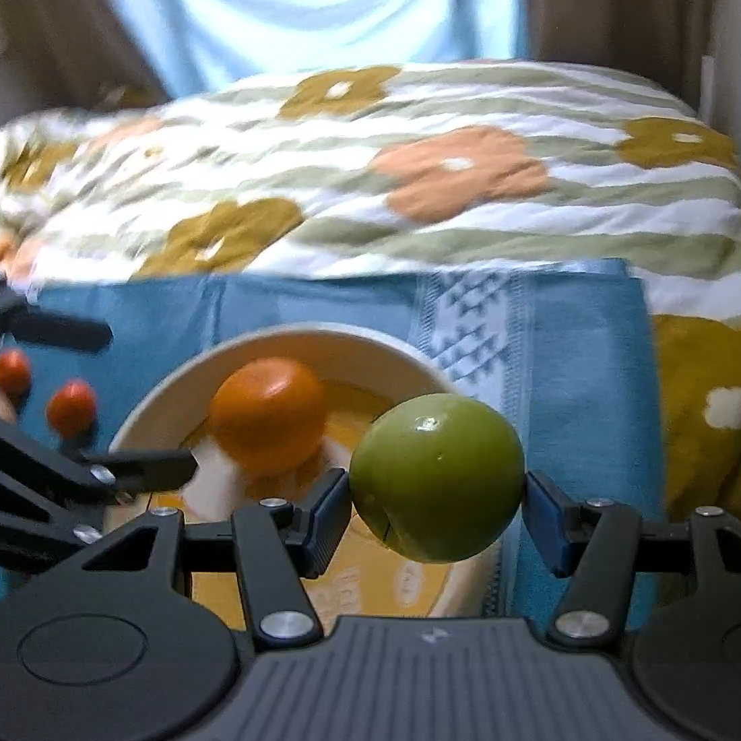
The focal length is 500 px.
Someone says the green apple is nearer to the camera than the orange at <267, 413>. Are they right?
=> Yes.
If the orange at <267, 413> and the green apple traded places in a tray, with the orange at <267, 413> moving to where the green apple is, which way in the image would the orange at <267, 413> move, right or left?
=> Right.
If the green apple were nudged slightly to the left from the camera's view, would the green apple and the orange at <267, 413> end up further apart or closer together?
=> Closer together.
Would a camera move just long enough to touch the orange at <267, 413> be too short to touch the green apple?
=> No.
